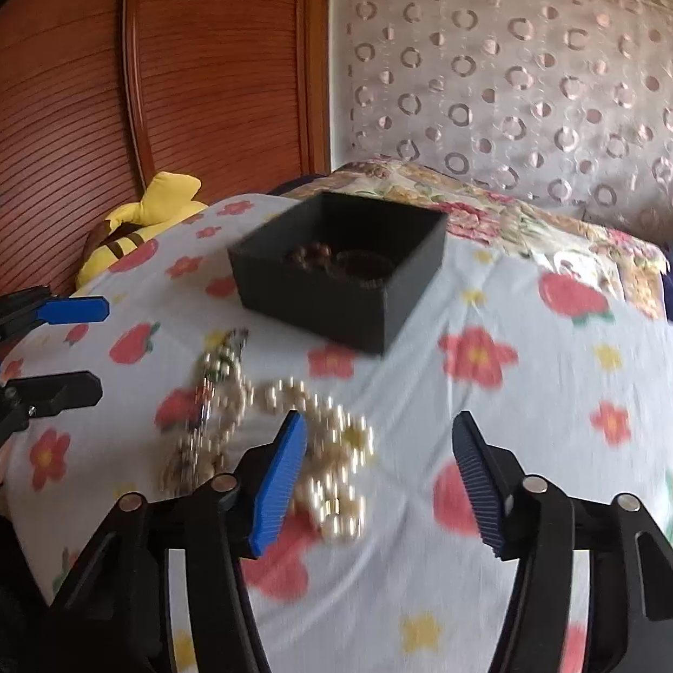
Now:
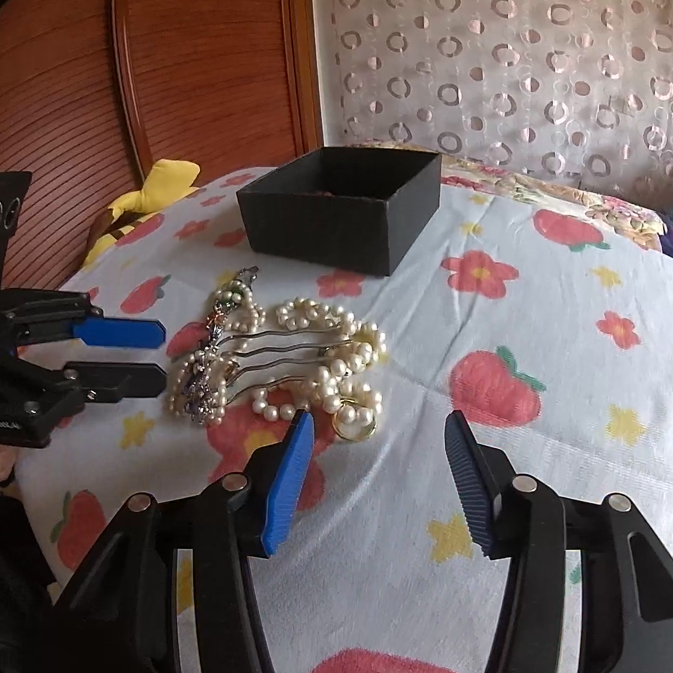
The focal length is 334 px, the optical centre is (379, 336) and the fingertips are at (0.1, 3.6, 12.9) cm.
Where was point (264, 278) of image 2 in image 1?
[254, 345]
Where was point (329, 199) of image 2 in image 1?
[324, 275]
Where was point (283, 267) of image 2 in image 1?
[274, 332]
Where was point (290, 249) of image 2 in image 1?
[282, 313]
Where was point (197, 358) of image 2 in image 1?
[185, 443]
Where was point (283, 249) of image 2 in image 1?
[275, 312]
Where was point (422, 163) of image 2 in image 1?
[425, 227]
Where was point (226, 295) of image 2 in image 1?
[215, 364]
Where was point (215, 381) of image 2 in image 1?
[204, 471]
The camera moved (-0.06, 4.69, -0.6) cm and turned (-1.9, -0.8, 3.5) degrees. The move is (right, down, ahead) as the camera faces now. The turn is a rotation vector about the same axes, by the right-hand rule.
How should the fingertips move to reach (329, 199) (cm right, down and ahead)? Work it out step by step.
Match in image 1: (324, 275)
Lens distortion: too large to triangulate
Estimated depth ≈ 19.8 cm
Right of the camera ≈ -3.2 cm
Down from the camera ≈ -8.7 cm
From the fingertips = (right, down, depth) − fingertips = (-3.2, -8.7, 19.8) − (0.1, 3.6, 12.9) = (-3.3, -12.3, 6.9) cm
Between the fingers? no
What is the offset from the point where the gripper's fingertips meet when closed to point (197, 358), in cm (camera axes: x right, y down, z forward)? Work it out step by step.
Match in image 1: (185, 443)
Lens distortion: too large to triangulate
Estimated depth ≈ 16.1 cm
Right of the camera ≈ -9.9 cm
Down from the camera ≈ 1.2 cm
From the fingertips = (right, down, depth) − fingertips = (-9.9, 1.2, 16.1) − (0.1, 3.6, 12.9) = (-10.0, -2.4, 3.2) cm
Between the fingers? no
